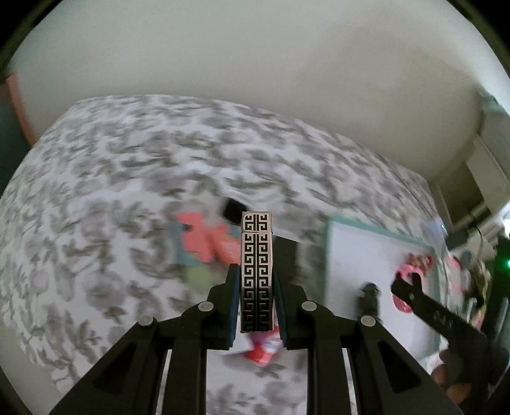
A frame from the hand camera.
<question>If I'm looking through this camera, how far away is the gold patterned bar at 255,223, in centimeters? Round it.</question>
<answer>13 centimeters</answer>
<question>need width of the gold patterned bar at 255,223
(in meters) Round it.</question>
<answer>0.02 meters</answer>
